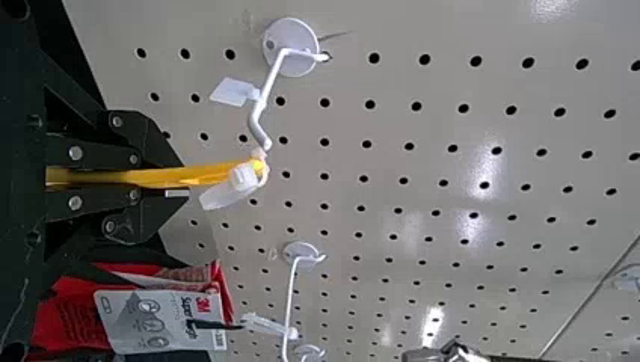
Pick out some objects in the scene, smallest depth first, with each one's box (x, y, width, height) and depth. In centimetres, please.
- white metal hook: [248, 48, 83, 103], 11.8 cm
- shiny metal object: [65, 0, 575, 362], 22.8 cm
- red packaged glove: [29, 261, 205, 99], 24.5 cm
- white metal hook: [281, 241, 45, 121], 29.1 cm

